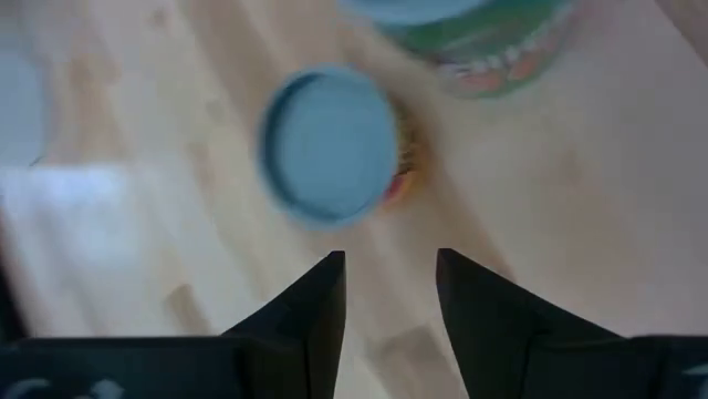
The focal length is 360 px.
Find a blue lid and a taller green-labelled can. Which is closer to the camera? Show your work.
Blue lid: at (328, 144), depth: about 14.9 cm
Taller green-labelled can: at (488, 42), depth: about 8.4 cm
Compare the depths: 8.4 < 14.9
Closer: taller green-labelled can
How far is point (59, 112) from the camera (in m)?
0.285
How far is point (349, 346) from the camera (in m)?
0.183
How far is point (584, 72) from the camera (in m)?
0.130
